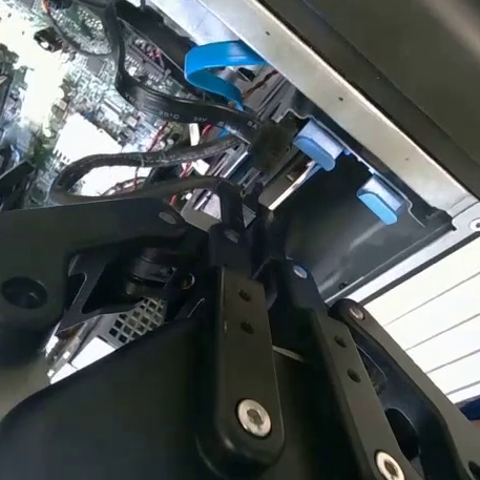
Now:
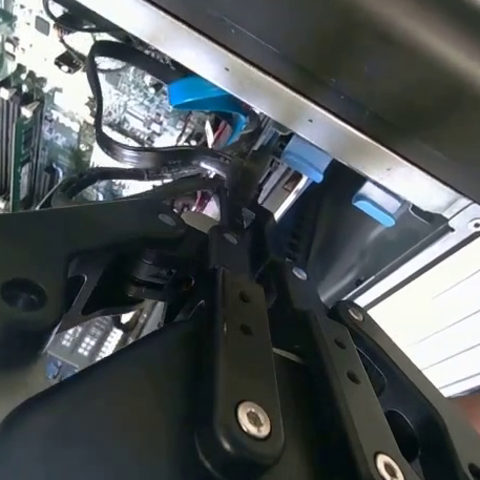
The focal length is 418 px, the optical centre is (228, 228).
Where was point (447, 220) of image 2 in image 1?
[451, 218]
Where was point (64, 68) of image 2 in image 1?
[44, 44]
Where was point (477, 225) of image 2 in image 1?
[478, 225]
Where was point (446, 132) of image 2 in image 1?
[469, 126]
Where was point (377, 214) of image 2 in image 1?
[380, 210]
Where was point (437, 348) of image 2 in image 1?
hidden
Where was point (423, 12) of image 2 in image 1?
[466, 5]
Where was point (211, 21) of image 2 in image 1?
out of view
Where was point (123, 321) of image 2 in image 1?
hidden
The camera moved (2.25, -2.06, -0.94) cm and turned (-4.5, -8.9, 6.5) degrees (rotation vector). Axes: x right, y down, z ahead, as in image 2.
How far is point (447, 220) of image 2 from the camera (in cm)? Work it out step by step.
Match in image 1: (451, 218)
Lens distortion: small
Without the rotation = (451, 218) rotated by (4.5, 8.9, -6.5) degrees = (540, 150)
Disparity in x = 540 − 447 = 93 px
Pixels from centre = 540 − 228 = 312 px
Depth = (focal length × move right − pixels from centre × move ahead) / disparity = (418 × 2.25 − 312 × (-0.94)) / 93 = (940.5 − (-293.28)) / 93 = 1233.78 / 93 = 13.3 cm
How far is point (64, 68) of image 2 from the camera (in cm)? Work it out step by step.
Match in image 1: (44, 44)
Lens distortion: small
Without the rotation = (44, 44) rotated by (4.5, 8.9, -6.5) degrees = (91, 34)
Disparity in y = 34 − 68 = -34 px
Pixels from centre = 34 − 228 = -194 px
Depth = (focal length × move down − pixels from centre × move ahead) / disparity = (418 × (-2.06) − (-194) × (-0.94)) / (-34) = (-861.08 − 182.36) / (-34) = -1043.44 / (-34) = 30.7 cm
